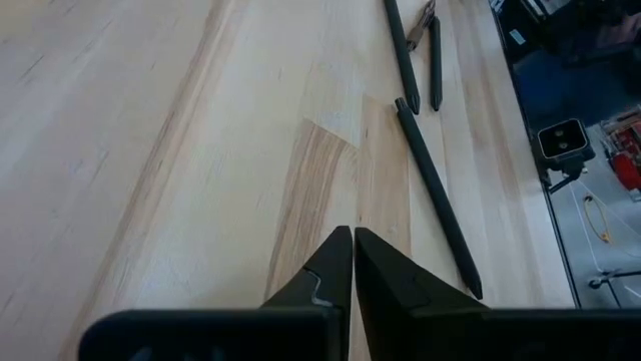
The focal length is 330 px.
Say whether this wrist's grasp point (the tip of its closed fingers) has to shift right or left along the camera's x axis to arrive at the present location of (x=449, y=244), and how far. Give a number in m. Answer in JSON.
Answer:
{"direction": "right", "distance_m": 0.073}

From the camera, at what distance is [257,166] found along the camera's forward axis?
0.14 m

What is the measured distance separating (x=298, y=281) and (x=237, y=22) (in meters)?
0.15

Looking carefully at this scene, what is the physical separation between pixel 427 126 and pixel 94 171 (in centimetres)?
21.9

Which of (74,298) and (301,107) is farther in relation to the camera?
(301,107)

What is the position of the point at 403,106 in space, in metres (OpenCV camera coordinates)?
(0.057, -0.055, 0.231)

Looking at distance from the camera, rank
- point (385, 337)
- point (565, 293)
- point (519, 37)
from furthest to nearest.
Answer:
point (519, 37), point (565, 293), point (385, 337)

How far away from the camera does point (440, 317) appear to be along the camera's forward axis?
46 millimetres

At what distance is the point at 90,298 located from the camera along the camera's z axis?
0.09 metres

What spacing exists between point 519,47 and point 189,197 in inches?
32.09

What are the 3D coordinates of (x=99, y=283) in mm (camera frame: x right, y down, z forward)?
(-66, 29, 95)

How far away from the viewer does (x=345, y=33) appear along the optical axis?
0.755 feet

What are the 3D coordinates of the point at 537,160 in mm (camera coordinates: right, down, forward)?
(252, -27, 378)

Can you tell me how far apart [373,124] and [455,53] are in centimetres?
20.9

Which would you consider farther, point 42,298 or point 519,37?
point 519,37

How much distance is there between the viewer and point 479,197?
0.26 meters

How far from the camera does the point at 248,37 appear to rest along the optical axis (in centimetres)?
17.0

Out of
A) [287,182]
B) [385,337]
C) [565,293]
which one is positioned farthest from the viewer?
[565,293]

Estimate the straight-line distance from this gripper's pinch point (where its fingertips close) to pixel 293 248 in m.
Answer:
0.04

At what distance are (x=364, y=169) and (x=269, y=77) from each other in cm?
7.2

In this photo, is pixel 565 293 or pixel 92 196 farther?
pixel 565 293

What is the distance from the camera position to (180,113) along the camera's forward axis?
130mm

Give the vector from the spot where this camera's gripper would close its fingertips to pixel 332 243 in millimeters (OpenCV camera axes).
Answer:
(-8, -3, -19)

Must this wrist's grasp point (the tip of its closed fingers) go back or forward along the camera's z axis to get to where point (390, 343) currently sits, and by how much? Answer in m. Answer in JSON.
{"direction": "back", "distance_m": 0.042}

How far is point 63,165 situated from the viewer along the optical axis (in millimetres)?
99

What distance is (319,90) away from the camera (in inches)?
7.48
